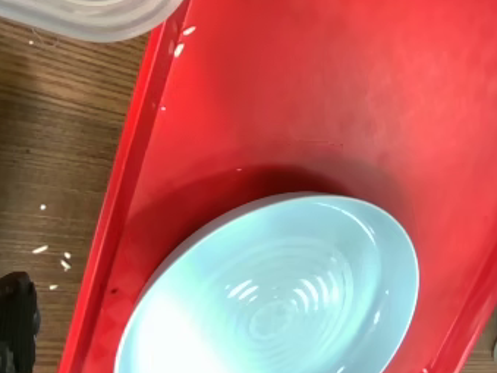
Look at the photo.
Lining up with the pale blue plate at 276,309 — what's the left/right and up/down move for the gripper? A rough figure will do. Slide 0 cm to the right and 15 cm down.
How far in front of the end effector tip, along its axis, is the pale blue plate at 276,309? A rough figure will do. Around 13 cm forward.
